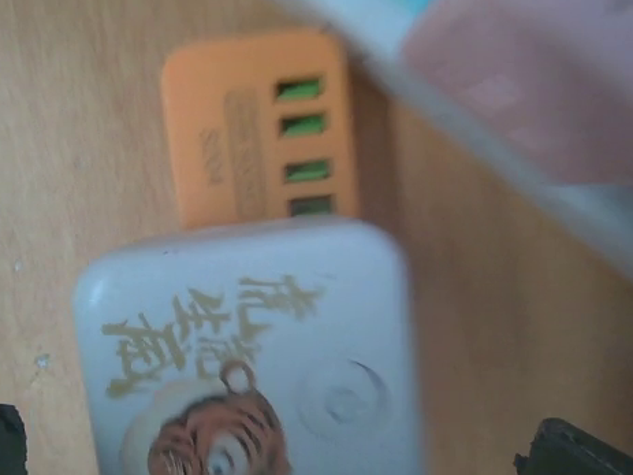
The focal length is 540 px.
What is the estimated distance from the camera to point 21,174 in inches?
6.60

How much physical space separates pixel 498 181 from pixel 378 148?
0.040 meters

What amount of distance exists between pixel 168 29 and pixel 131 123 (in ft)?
0.104

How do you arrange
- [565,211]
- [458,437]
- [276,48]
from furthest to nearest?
1. [458,437]
2. [565,211]
3. [276,48]

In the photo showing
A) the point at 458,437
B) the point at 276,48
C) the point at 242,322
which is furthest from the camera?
the point at 458,437

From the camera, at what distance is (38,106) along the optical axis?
0.166m

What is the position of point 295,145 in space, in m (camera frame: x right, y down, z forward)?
(-0.006, -0.024, 0.143)

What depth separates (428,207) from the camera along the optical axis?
7.03 inches

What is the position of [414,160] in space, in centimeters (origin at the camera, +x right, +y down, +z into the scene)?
(3.1, -2.4, 17.7)

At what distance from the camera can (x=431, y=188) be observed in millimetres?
178

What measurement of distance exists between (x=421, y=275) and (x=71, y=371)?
12.2 cm

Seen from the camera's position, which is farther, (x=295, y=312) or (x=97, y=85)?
(x=97, y=85)

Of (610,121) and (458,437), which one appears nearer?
(610,121)

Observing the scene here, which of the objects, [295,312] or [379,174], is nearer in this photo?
[295,312]

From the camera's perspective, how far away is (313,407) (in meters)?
0.088

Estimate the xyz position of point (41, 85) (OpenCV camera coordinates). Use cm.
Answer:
(-8.8, -4.9, 16.6)

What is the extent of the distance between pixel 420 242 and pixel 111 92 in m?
0.111

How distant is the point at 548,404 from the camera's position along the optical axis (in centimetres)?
18.8

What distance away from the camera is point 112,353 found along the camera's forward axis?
0.085 meters

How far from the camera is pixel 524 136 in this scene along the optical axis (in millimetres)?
130

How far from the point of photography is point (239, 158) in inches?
5.60

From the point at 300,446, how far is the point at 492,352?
0.115m
